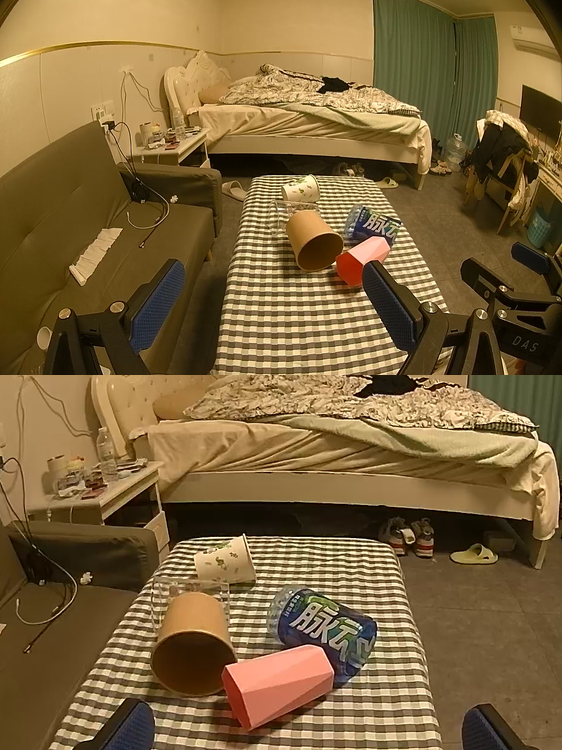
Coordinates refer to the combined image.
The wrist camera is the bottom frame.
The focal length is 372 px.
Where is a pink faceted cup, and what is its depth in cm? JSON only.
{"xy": [279, 685], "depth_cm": 32.5}
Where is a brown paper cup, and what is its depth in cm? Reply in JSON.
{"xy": [194, 644], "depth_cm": 41.2}
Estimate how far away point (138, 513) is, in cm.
142.9
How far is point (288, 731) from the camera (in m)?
0.341
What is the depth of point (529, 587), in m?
1.474
